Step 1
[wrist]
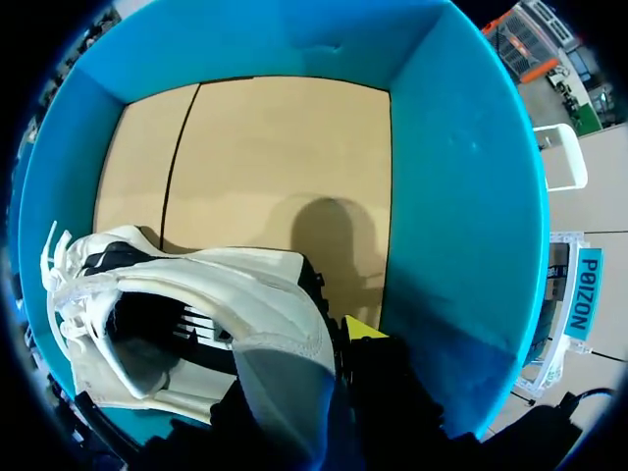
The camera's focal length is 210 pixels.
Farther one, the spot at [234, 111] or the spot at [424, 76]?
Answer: spot at [234, 111]
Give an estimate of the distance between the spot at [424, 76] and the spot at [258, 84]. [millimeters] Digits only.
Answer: 156
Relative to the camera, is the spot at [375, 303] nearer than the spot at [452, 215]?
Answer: No
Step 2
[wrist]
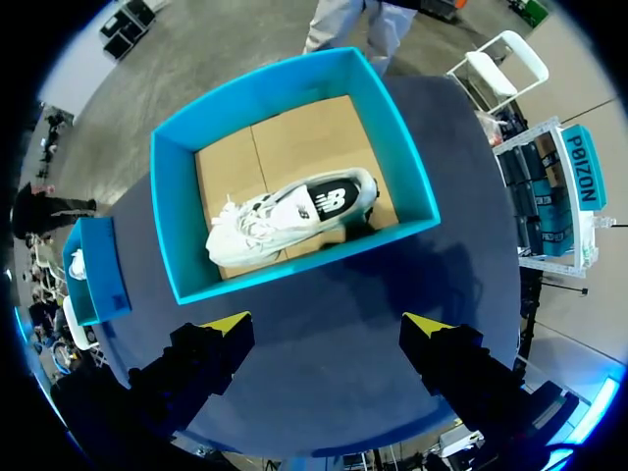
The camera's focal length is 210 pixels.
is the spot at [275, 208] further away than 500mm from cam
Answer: No
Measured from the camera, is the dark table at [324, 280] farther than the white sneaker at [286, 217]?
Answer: Yes
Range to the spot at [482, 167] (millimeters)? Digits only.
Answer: 352
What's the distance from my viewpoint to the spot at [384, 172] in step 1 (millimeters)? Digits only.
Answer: 175
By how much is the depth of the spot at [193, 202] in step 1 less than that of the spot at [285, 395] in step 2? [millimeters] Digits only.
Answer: 225
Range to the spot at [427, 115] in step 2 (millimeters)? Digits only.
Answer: 352
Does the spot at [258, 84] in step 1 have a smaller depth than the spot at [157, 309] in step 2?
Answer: Yes
